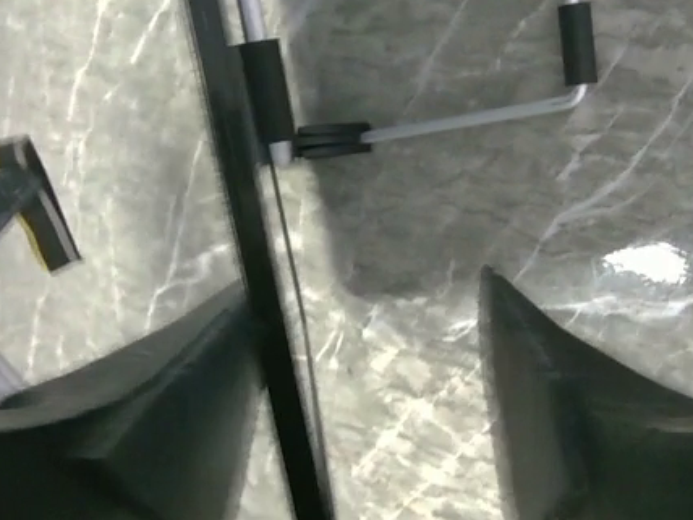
Q1. Estimate depth: the surface at (x=552, y=180). Report lengths in millimeters.
A1. 221 millimetres

Q2. Estimate depth: the surface at (x=612, y=412). Report lengths in millimeters.
A2. 69 millimetres

Q3. Estimate depth: the surface at (x=264, y=477). Report lengths in millimeters.
A3. 404 millimetres

Q4. Estimate depth: the surface at (x=340, y=242). Report lengths in millimeters.
A4. 304 millimetres

Q5. Estimate depth: the surface at (x=457, y=170). Report lengths in millimeters.
A5. 248 millimetres

